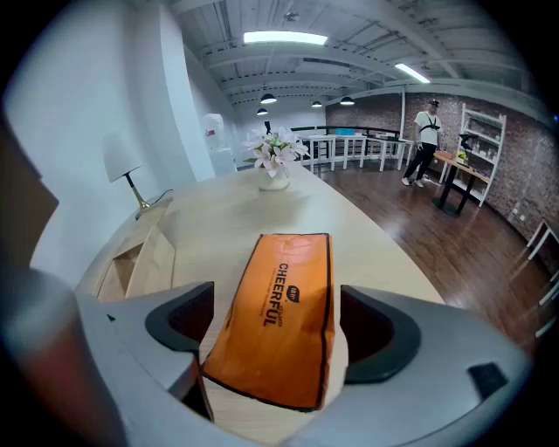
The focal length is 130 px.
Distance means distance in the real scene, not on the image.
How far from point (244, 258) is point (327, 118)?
6463 mm

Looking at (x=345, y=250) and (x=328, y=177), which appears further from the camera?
(x=328, y=177)

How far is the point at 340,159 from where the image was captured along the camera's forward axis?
2745 millimetres

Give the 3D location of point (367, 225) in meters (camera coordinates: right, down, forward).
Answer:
(0.179, 0.007, 0.236)

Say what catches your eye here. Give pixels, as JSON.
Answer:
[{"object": "person", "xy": [427, 140]}]

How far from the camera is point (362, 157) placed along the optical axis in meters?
2.369

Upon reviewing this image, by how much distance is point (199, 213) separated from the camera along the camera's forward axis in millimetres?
373

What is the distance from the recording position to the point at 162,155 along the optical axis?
0.773 metres

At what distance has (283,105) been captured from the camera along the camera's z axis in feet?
13.275

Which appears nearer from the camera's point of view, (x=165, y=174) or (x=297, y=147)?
(x=297, y=147)

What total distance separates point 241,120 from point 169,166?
4783 mm

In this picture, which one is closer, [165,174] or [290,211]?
[290,211]

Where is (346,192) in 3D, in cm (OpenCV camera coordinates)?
(95.0, -41.3, 169.6)

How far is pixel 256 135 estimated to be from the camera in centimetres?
34.8

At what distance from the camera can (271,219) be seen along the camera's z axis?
297 mm

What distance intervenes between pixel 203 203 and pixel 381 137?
3.302 meters

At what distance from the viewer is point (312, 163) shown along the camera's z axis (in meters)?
2.507

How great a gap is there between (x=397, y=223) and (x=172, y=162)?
2.134 m
